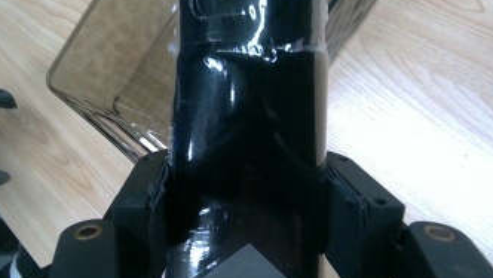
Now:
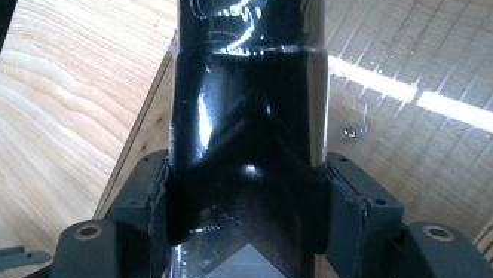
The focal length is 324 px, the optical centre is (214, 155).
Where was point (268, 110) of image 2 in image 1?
moved
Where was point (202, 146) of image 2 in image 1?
moved
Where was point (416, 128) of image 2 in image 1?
hidden
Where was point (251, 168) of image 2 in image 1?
moved
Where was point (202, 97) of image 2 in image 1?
moved
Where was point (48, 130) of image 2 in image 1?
[31, 31]
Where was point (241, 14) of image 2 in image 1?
moved
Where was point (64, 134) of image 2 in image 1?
[44, 34]
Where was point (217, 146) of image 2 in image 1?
moved
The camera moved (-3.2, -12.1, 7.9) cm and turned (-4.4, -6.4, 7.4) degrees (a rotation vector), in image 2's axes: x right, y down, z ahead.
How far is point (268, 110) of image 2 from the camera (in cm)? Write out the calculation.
In image 1: it moved, so can't triangulate
Depth by eye ≈ 7.7 cm
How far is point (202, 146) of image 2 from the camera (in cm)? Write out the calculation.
In image 1: it moved, so can't triangulate
Depth by eye ≈ 8.1 cm
